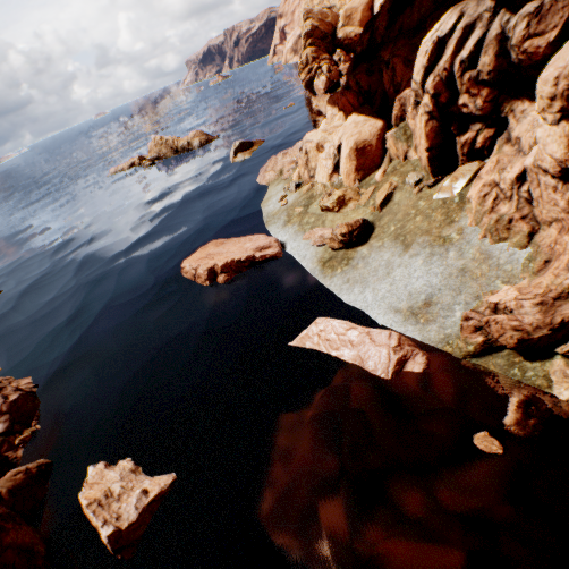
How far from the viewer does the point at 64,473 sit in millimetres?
9782

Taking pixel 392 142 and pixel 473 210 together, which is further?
pixel 392 142

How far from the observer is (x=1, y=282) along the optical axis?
2656 centimetres

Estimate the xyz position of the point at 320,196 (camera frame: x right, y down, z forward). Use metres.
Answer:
(1.65, -4.16, 18.11)

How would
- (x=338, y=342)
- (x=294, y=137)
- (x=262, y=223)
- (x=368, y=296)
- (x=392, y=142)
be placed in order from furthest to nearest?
(x=294, y=137)
(x=262, y=223)
(x=392, y=142)
(x=368, y=296)
(x=338, y=342)

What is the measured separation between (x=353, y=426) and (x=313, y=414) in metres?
1.07

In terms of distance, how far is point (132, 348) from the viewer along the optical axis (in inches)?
555

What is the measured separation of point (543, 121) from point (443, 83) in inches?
176

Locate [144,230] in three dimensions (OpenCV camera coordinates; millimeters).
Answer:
(-10173, -3823, 25925)

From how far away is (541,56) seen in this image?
32.0ft

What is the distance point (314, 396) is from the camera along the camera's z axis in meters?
9.67

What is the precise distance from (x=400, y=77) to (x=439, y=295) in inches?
374

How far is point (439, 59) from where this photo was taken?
37.0 ft

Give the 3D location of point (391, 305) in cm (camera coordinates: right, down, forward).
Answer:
(324, 69, 1139)

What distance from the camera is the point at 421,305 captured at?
10.8 metres

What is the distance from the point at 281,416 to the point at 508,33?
11.2 metres

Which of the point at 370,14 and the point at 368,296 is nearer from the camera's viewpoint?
the point at 368,296

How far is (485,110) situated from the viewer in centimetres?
1109

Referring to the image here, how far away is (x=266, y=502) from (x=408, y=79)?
14.3 m

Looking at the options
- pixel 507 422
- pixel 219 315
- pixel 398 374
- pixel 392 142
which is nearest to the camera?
pixel 507 422

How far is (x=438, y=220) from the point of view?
39.4 feet

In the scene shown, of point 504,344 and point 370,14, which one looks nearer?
point 504,344

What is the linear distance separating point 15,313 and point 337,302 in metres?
19.9
